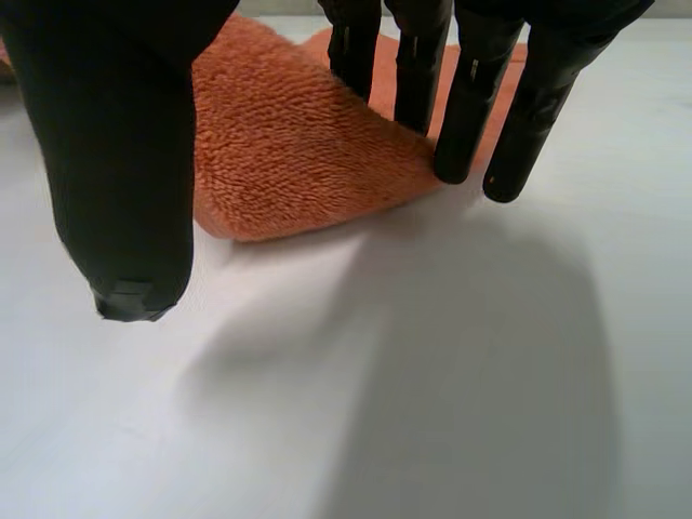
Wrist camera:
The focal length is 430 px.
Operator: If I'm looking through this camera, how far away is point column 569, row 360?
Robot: 0.130 metres
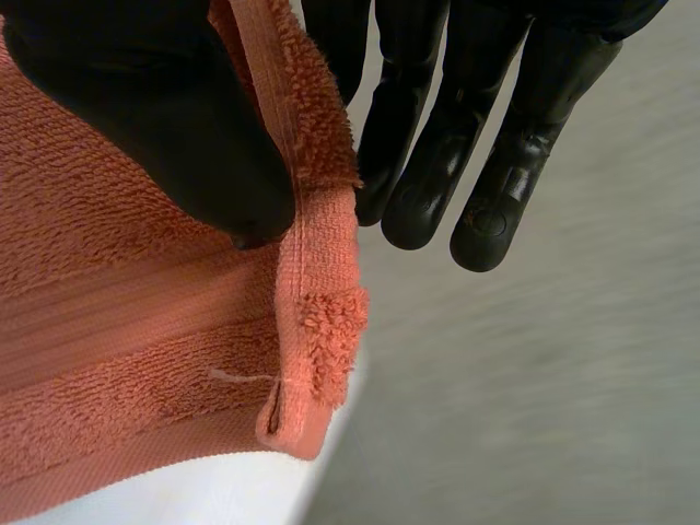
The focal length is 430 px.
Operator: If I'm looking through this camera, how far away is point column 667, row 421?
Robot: 0.584 metres
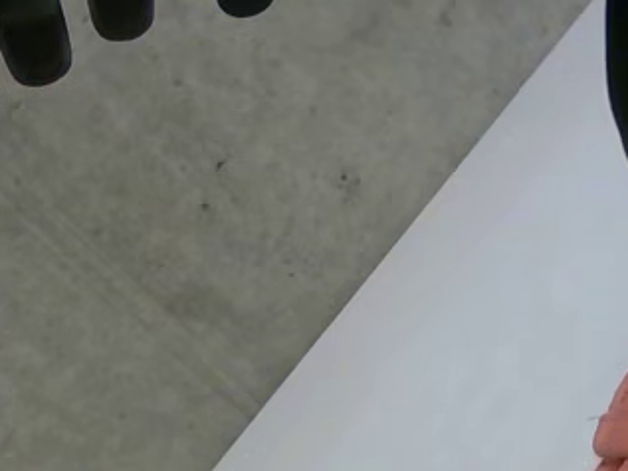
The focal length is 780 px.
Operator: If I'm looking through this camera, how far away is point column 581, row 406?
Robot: 0.321 metres
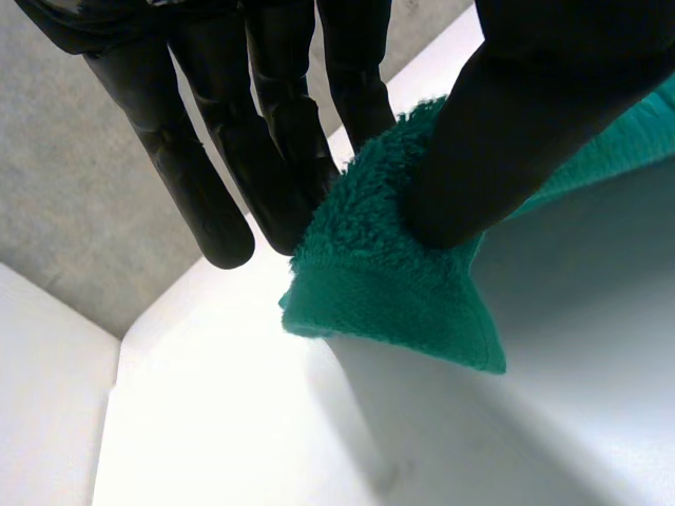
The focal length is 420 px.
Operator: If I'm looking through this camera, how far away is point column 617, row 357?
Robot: 0.198 metres
